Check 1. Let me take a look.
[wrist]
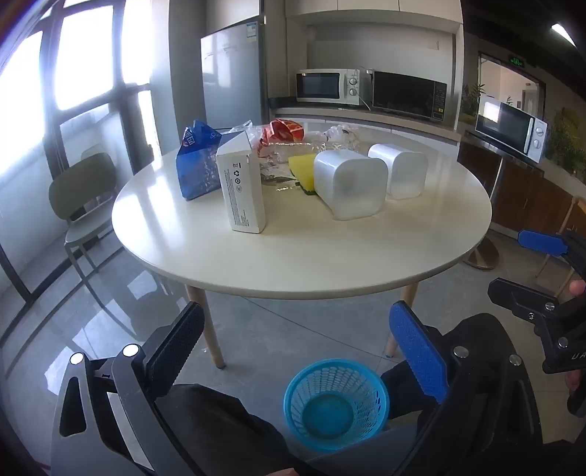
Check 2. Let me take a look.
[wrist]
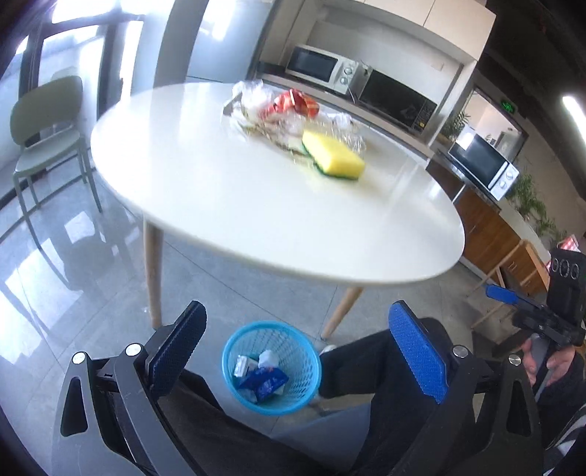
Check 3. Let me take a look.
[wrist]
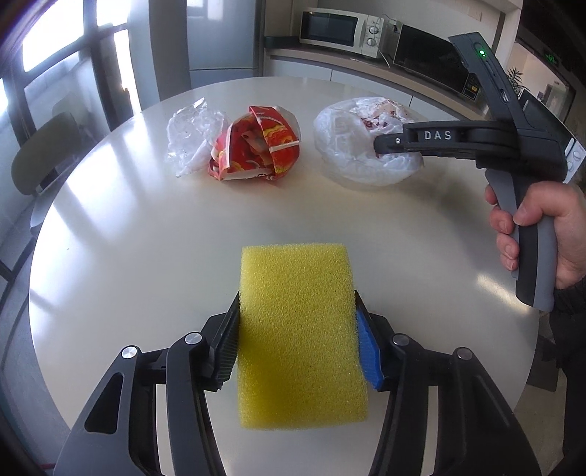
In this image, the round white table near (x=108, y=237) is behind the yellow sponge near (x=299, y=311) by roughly 70 mm.
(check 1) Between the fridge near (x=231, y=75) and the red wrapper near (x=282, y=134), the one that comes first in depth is the red wrapper.
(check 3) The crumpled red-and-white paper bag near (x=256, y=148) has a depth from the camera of 168 mm.
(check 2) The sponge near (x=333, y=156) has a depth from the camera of 238 mm.
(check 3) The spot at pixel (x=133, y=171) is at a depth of 220 mm.
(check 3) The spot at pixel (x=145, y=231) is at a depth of 169 mm.
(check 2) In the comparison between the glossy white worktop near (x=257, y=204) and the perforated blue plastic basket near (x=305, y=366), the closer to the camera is the glossy white worktop.
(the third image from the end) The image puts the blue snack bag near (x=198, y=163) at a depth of 261 mm.
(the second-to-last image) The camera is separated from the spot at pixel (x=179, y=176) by 167 mm.
